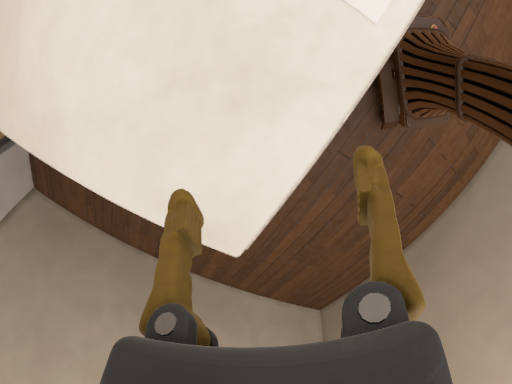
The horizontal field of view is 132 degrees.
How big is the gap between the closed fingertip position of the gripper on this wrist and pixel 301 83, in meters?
0.236

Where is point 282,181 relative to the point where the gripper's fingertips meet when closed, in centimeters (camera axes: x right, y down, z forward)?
(3.8, -1.6, 26.5)

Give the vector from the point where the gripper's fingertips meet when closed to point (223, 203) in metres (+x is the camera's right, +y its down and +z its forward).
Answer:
(-0.074, 0.026, 0.302)

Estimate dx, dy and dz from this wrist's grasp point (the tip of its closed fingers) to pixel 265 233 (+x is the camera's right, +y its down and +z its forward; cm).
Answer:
(5.6, 29.1, 138.1)

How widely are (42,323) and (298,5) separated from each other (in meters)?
2.033

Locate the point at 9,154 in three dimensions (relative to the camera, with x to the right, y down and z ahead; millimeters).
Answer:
(-1971, -300, 952)

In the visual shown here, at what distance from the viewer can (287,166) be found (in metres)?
0.382

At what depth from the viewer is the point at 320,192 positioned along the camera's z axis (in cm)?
129.7

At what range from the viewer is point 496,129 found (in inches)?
12.35

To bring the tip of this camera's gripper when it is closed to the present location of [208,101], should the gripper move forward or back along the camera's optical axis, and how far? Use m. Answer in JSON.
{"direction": "forward", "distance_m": 0.187}

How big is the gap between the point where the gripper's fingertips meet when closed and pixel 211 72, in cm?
25.1

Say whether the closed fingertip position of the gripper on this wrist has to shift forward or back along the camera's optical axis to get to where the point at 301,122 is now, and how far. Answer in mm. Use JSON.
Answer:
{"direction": "forward", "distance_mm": 200}

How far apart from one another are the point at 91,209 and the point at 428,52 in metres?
2.335

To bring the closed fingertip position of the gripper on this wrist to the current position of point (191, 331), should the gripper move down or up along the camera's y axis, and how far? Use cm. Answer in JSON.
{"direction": "down", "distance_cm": 4.8}

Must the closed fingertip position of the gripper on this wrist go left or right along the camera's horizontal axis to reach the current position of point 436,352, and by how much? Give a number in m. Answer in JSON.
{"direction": "right", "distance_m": 0.024}

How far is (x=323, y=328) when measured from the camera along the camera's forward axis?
200.0 cm

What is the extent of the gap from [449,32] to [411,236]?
151.8 centimetres

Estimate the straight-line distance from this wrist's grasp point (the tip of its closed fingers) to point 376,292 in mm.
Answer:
94

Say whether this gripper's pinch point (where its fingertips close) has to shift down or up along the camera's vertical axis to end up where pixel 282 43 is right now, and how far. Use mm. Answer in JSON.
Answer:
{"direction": "up", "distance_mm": 209}

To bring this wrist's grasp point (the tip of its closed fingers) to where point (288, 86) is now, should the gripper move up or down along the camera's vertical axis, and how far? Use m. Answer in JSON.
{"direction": "up", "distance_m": 0.154}
